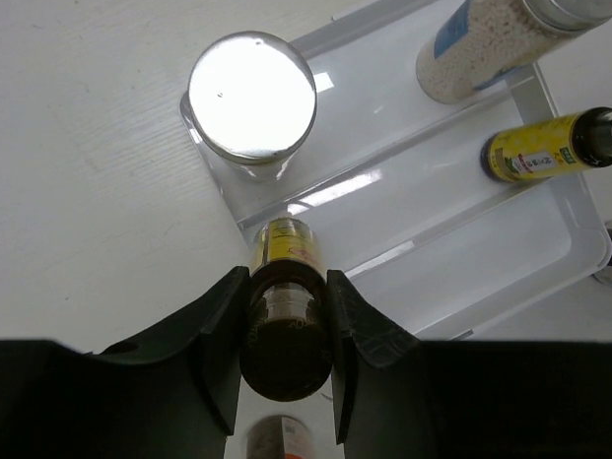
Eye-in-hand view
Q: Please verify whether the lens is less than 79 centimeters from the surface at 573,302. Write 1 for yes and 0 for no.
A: 1
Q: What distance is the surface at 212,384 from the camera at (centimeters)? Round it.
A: 9 centimeters
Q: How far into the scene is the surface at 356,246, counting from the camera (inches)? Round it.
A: 13 inches
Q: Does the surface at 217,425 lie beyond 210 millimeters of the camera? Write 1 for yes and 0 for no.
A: 0
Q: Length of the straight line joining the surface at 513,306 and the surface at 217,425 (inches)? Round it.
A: 11 inches
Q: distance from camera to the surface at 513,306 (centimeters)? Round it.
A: 31 centimeters
